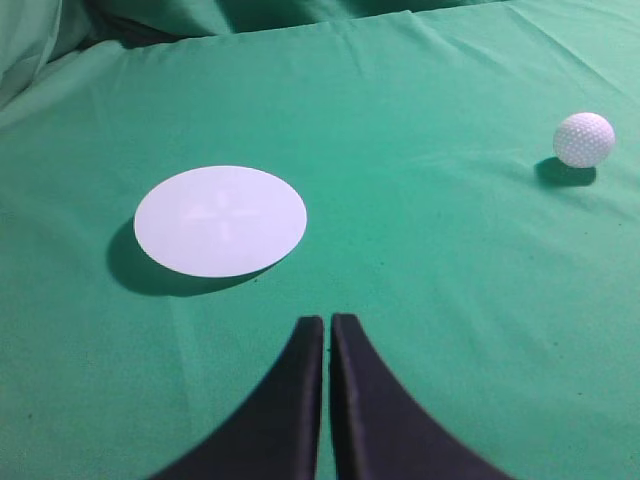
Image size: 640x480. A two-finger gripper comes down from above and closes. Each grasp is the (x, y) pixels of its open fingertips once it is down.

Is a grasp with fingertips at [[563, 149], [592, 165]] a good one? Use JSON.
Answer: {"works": false, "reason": "too_narrow"}

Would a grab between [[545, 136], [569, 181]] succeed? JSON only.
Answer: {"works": true}

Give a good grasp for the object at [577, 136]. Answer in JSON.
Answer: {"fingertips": [[543, 139], [615, 177]]}

